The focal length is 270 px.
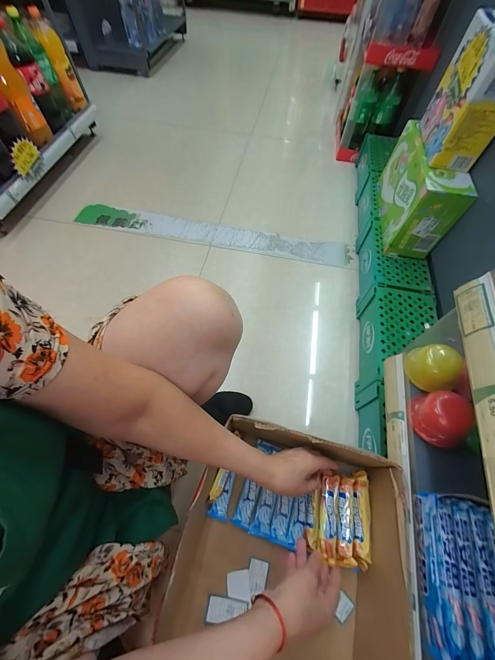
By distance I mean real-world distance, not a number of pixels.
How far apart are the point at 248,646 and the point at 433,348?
17.92 inches

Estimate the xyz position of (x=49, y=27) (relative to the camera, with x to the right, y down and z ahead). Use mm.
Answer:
(-754, -1155, 1026)

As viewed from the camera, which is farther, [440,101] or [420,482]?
[440,101]

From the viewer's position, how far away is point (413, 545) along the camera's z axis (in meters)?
0.359

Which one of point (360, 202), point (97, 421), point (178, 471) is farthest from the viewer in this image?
point (360, 202)

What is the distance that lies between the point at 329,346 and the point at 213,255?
1.611 ft

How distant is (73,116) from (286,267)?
1.143 m

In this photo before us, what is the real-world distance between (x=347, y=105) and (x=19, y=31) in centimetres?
123.0

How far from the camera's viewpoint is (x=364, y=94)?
3.512 feet

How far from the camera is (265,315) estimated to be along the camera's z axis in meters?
0.812

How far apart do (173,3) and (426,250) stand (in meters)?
2.463

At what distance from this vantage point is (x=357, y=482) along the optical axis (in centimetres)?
46.3

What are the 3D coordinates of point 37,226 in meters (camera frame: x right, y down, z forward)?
(-0.737, -0.365, 0.945)

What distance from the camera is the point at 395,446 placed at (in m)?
0.441

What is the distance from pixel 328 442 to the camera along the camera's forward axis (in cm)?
41.7

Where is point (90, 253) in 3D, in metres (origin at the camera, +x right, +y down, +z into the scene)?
(-0.556, -0.271, 0.950)

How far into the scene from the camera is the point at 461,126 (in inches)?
23.67

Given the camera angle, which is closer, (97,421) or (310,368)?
(97,421)

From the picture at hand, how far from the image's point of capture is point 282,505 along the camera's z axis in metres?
0.480

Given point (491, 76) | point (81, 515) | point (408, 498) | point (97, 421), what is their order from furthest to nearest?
point (491, 76)
point (408, 498)
point (81, 515)
point (97, 421)

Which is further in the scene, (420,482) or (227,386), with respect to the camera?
(227,386)

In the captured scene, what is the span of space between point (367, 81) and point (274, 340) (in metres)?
1.076

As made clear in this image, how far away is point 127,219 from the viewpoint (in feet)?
3.260
